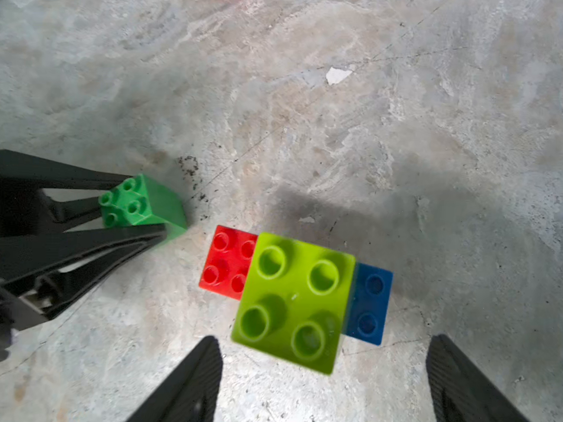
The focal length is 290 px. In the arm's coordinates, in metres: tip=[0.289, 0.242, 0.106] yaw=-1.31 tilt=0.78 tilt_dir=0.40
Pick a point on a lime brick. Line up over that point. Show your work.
Lime brick: at (293, 303)
Going straight down, the gripper lands at: (319, 352)
Offset right in the image: about -0.005 m
Offset up in the image: about 0.015 m
Image right, in the arm's axes = (cos(yaw), sin(yaw)) = (cos(-1.31), sin(-1.31)) = (0.258, -0.966)
Image up, in the arm's axes = (-sin(yaw), cos(yaw)) = (0.966, 0.258)
Move = offset right * image right + offset up * image up = -0.005 * (0.258, -0.966) + 0.015 * (0.966, 0.258) = (0.013, 0.009) m
Goal = tip + move = (0.289, 0.242) + (0.013, 0.009) = (0.302, 0.251) m
Length of the move = sqrt(0.013^2 + 0.009^2) = 0.016 m
Already lined up (within 0.02 m)? 0.016 < 0.02, so yes
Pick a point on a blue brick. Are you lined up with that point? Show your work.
Blue brick: at (370, 303)
Going straight down, the gripper lands at: (319, 352)
Offset right in the image: about 0.018 m
Offset up in the image: about 0.013 m
Image right, in the arm's axes = (cos(yaw), sin(yaw)) = (cos(-1.31), sin(-1.31)) = (0.258, -0.966)
Image up, in the arm's axes = (-sin(yaw), cos(yaw)) = (0.966, 0.258)
Move = offset right * image right + offset up * image up = 0.018 * (0.258, -0.966) + 0.013 * (0.966, 0.258) = (0.017, -0.014) m
Goal = tip + move = (0.289, 0.242) + (0.017, -0.014) = (0.306, 0.228) m
Length of the move = sqrt(0.017^2 + (-0.014)^2) = 0.022 m
Lined up (within 0.02 m)? 0.022 >= 0.02, so no
